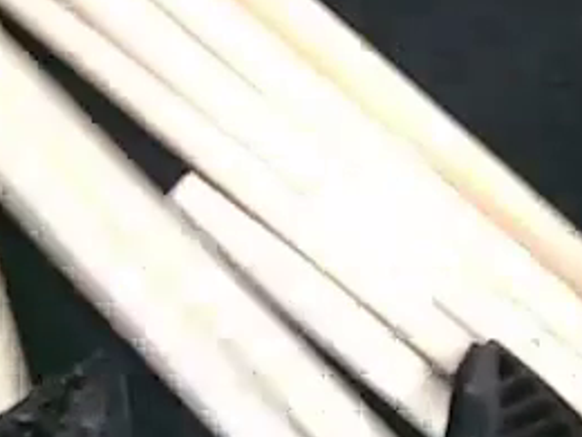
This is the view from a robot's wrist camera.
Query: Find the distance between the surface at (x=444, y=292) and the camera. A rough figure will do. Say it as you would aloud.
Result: Thirteen centimetres
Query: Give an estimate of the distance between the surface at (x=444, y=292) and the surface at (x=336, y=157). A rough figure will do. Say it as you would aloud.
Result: Two centimetres
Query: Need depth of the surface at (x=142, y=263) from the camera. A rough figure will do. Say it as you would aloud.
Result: Twelve centimetres
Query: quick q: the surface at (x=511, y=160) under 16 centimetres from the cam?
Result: Yes
